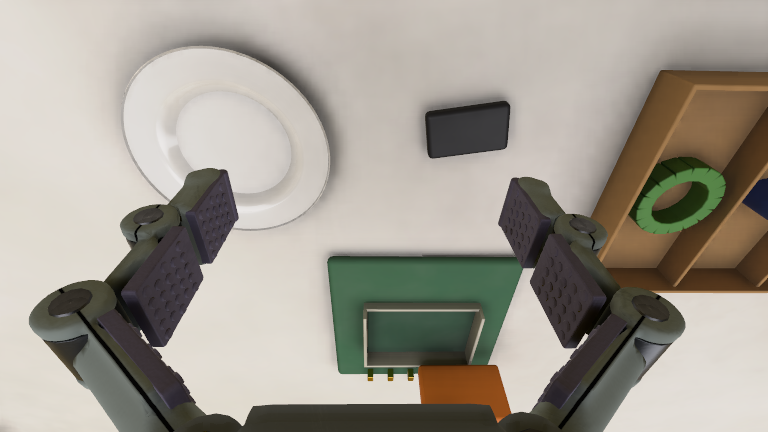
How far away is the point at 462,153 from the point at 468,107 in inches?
1.12

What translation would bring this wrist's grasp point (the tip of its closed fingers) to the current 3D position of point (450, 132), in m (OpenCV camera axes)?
(0.045, -0.043, 0.073)

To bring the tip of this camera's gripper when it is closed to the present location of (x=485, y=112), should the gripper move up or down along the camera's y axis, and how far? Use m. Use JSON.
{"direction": "up", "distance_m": 0.053}

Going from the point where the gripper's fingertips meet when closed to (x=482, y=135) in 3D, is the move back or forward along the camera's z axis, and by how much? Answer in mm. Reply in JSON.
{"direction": "forward", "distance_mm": 75}

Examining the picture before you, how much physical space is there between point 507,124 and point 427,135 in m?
0.05

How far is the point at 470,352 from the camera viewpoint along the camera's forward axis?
32.7 cm

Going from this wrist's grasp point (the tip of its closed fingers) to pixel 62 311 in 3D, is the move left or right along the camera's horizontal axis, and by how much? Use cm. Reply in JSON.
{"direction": "left", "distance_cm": 6.4}

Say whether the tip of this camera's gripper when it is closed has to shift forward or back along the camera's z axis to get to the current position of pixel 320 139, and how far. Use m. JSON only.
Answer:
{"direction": "forward", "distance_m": 0.069}

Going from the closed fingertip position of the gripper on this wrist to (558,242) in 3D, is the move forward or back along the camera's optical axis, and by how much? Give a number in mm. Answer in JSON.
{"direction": "back", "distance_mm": 35}

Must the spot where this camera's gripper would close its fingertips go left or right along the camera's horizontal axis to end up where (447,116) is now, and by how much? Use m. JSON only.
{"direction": "right", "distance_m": 0.042}

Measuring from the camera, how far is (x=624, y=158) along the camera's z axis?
23.0 cm

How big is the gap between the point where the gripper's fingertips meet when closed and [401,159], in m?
0.10

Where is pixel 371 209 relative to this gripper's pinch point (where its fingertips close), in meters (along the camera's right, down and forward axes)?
(-0.004, 0.003, 0.118)

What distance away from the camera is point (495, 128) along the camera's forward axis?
0.21 meters

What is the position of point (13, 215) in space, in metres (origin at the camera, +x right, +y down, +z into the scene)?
(-0.268, 0.000, 0.255)

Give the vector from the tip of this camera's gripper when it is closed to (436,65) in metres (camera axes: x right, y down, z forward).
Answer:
(0.035, -0.077, 0.058)

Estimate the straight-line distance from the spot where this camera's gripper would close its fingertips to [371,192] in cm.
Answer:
11.0

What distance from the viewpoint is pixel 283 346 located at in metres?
0.36

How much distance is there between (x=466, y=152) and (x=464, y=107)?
28mm

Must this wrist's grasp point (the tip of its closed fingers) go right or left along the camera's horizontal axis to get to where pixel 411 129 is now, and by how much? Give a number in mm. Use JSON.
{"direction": "right", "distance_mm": 22}
